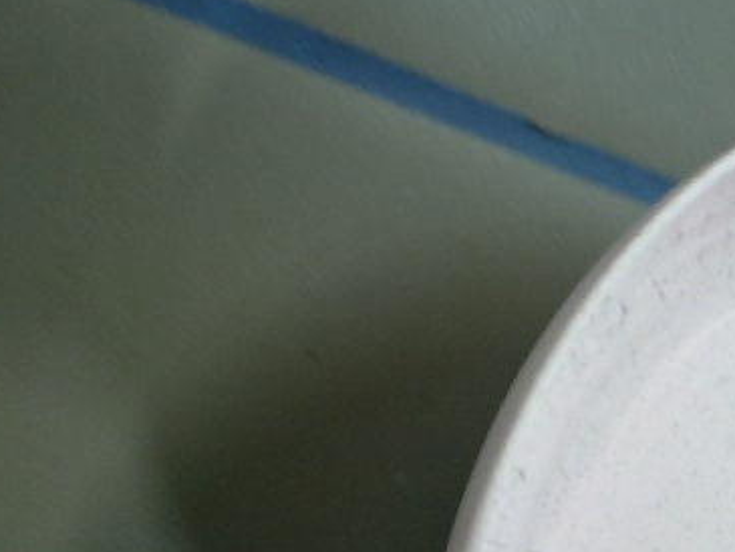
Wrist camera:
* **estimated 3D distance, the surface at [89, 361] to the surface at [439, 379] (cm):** 8.4
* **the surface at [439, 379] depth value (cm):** 23.3
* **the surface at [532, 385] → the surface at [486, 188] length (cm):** 8.6
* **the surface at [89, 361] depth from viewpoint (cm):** 20.4
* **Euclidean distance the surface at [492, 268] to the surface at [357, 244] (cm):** 3.7
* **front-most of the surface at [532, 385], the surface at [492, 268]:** surface at [532, 385]
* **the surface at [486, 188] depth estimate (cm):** 23.6
